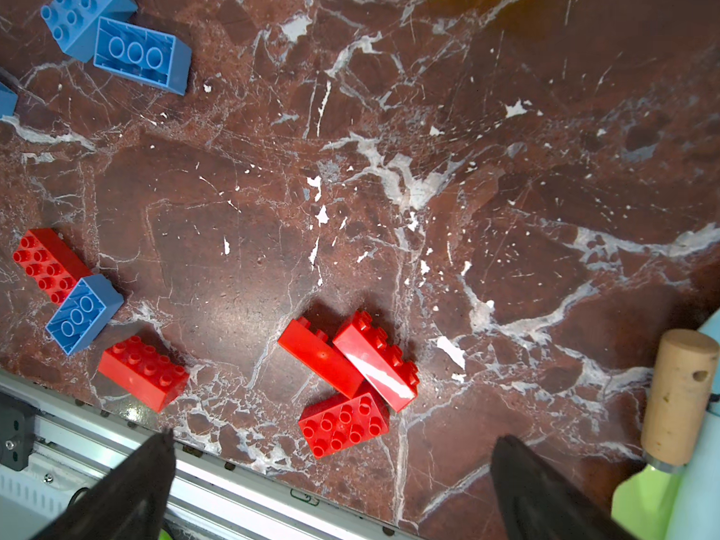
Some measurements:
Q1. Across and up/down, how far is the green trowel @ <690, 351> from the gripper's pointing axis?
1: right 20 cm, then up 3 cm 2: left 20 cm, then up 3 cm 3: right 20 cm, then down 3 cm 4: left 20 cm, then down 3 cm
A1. 3: right 20 cm, then down 3 cm

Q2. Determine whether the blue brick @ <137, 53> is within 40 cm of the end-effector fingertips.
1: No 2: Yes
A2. 2: Yes

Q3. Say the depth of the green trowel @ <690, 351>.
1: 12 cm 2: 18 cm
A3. 2: 18 cm

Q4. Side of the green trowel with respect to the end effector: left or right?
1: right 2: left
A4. 1: right

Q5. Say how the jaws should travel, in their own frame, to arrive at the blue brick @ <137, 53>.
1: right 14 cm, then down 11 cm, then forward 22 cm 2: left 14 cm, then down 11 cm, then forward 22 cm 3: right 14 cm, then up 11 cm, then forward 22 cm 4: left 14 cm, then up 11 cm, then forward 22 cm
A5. 4: left 14 cm, then up 11 cm, then forward 22 cm

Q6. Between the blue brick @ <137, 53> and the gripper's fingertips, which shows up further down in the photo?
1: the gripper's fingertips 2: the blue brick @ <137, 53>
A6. 1: the gripper's fingertips

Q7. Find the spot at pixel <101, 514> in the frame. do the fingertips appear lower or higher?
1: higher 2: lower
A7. 1: higher

